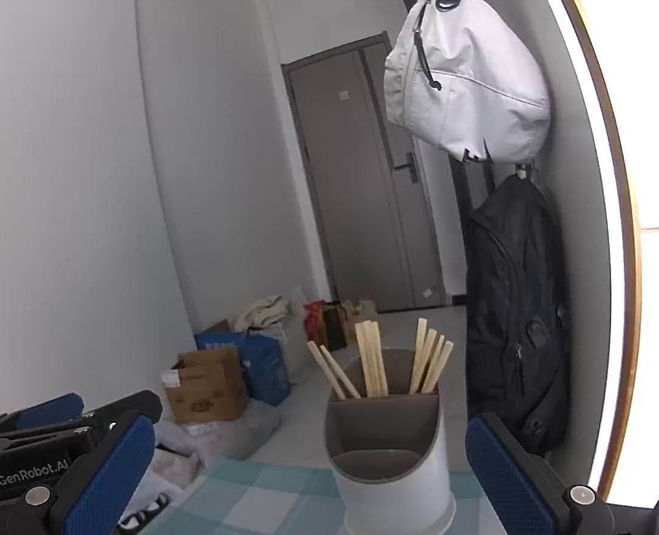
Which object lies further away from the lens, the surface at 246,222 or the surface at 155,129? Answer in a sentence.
I think the surface at 246,222.
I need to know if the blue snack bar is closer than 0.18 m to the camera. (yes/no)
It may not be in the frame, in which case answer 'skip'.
skip
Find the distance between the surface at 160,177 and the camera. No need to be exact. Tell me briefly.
Around 1.4 m.
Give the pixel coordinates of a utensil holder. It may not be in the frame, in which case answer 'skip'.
390,479
